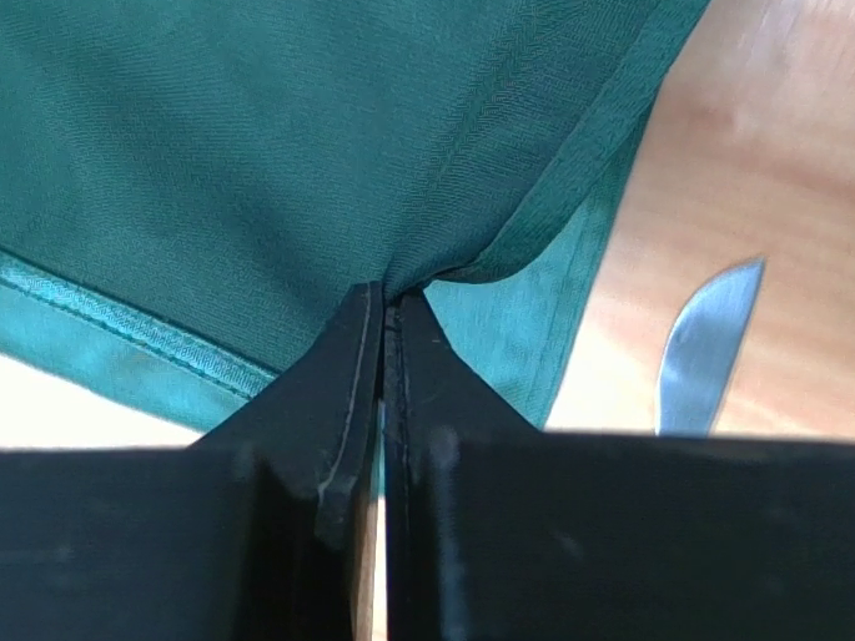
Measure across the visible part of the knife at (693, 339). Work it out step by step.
Actual size ≈ 1.6 cm
Opposite edges: (670, 332), (736, 354)
Size in pixels = √((736 - 670)² + (354 - 332)²) = 70 px
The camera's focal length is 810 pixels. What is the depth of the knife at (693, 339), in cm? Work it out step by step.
Depth = focal length × actual size / size in pixels = 810 × 1.6 / 70 = 18.5 cm
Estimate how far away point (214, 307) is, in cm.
21.7
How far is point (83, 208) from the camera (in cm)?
21.6
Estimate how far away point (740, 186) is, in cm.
17.0
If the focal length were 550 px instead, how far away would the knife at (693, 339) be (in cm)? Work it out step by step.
Depth = focal length × actual size / size in pixels = 550 × 1.6 / 70 = 12.6 cm
